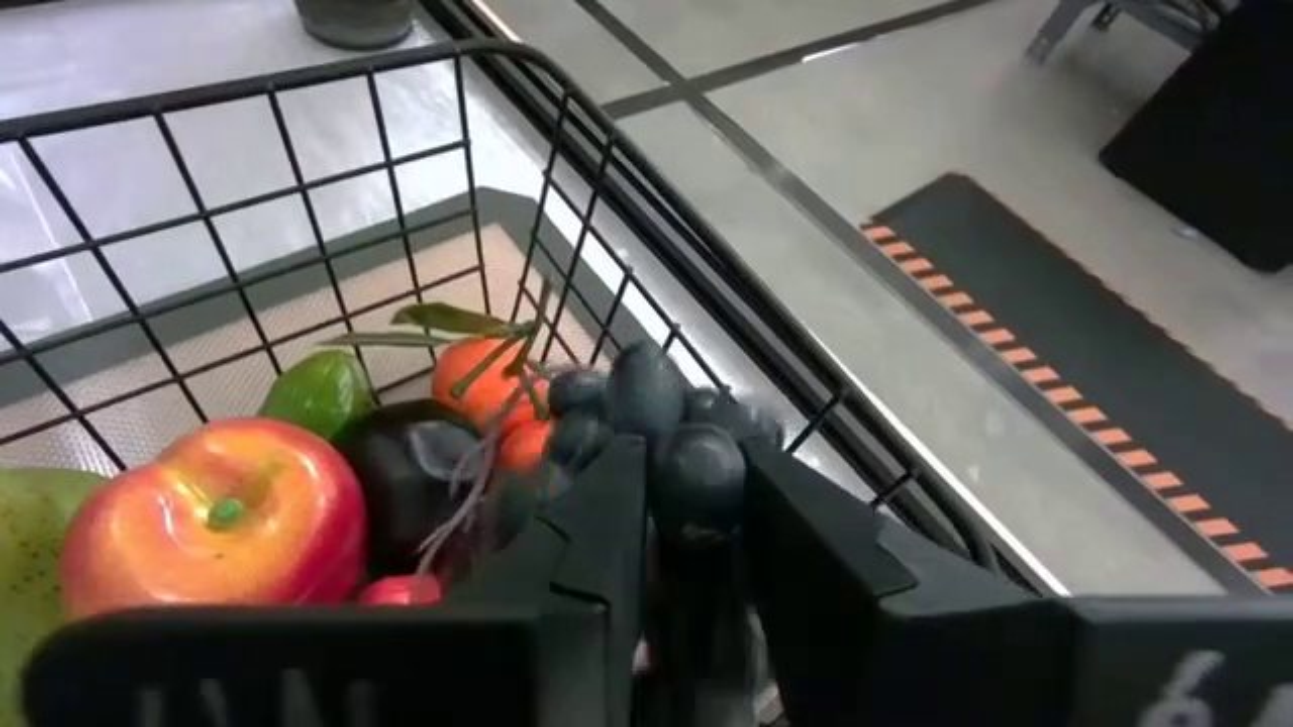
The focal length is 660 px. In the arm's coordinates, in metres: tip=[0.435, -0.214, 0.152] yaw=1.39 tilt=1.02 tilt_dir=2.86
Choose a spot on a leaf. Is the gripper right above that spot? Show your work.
Leaf: pixel (437, 316)
Where the gripper would land: (706, 469)
Error right in the picture: about -0.073 m
Error up in the picture: about 0.113 m
Picture right, in the arm's axes = (cos(yaw), sin(yaw)) = (cos(1.39), sin(1.39)) = (0.180, 0.984)
Picture up, in the arm's axes = (-sin(yaw), cos(yaw)) = (-0.984, 0.180)
Move = error right * picture right + error up * picture up = -0.073 * (0.180, 0.984) + 0.113 * (-0.984, 0.180) = (-0.124, -0.051) m
Goal = tip + move = (0.435, -0.214) + (-0.124, -0.051) = (0.311, -0.265) m
Distance to move = sqrt((-0.124)^2 + (-0.051)^2) = 0.134 m
Lined up (within 0.02 m)? 0.134 >= 0.02, so no
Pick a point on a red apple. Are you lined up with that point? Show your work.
Red apple: pixel (223, 526)
Where the gripper would land: (706, 469)
Error right in the picture: about -0.097 m
Error up in the picture: about 0.007 m (as if seen from straight overhead; perspective puts the point's pixel below the landing spot)
Picture right, in the arm's axes = (cos(yaw), sin(yaw)) = (cos(1.39), sin(1.39)) = (0.180, 0.984)
Picture up, in the arm's axes = (-sin(yaw), cos(yaw)) = (-0.984, 0.180)
Move = error right * picture right + error up * picture up = -0.097 * (0.180, 0.984) + 0.007 * (-0.984, 0.180) = (-0.024, -0.094) m
Goal = tip + move = (0.435, -0.214) + (-0.024, -0.094) = (0.411, -0.308) m
Distance to move = sqrt((-0.024)^2 + (-0.094)^2) = 0.097 m
Lined up (within 0.02 m)? 0.097 >= 0.02, so no
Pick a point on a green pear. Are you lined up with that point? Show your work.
Green pear: pixel (43, 493)
Where the gripper would land: (706, 469)
Error right in the picture: about -0.150 m
Error up in the picture: about 0.019 m (as if seen from straight overhead; perspective puts the point's pixel below the landing spot)
Picture right, in the arm's axes = (cos(yaw), sin(yaw)) = (cos(1.39), sin(1.39)) = (0.180, 0.984)
Picture up, in the arm's axes = (-sin(yaw), cos(yaw)) = (-0.984, 0.180)
Move = error right * picture right + error up * picture up = -0.150 * (0.180, 0.984) + 0.019 * (-0.984, 0.180) = (-0.046, -0.144) m
Goal = tip + move = (0.435, -0.214) + (-0.046, -0.144) = (0.389, -0.358) m
Distance to move = sqrt((-0.046)^2 + (-0.144)^2) = 0.151 m
Lined up (within 0.02 m)? 0.151 >= 0.02, so no
